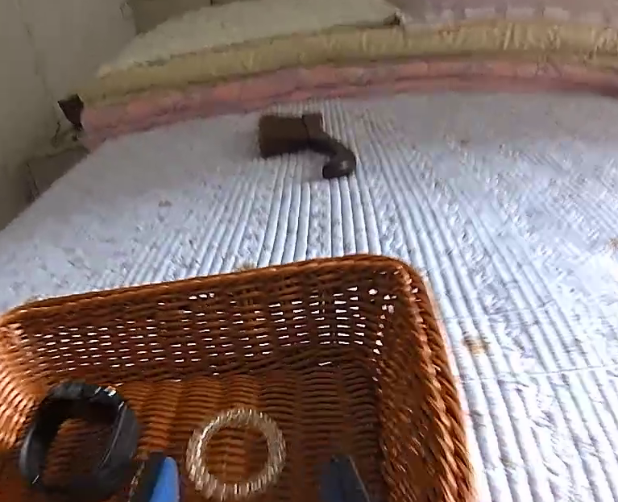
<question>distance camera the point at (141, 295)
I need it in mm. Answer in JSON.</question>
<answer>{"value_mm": 293}</answer>
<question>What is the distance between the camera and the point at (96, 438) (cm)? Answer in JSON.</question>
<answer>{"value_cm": 24.8}</answer>
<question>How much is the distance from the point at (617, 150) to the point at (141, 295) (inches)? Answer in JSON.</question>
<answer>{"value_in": 27.0}</answer>
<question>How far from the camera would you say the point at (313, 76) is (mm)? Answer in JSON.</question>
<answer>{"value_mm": 1023}</answer>
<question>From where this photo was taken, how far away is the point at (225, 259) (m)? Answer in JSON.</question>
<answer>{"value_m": 0.451}</answer>
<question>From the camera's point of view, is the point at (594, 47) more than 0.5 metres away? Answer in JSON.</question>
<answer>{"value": true}</answer>
